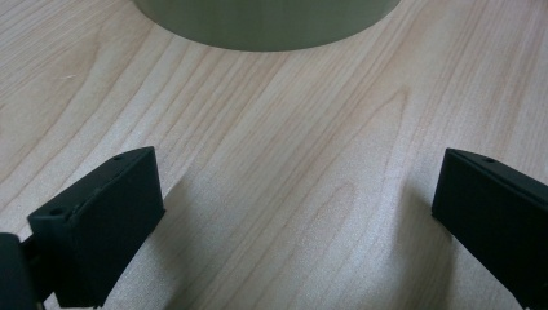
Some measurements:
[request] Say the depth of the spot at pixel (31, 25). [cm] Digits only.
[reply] 13.1
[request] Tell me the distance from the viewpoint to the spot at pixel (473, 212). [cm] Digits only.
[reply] 7.2
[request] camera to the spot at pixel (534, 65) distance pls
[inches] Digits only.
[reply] 4.8
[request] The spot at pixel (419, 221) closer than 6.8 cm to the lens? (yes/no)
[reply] No.
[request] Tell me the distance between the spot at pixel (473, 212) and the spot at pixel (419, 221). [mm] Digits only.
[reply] 23
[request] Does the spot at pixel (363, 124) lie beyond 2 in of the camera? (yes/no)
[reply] Yes.
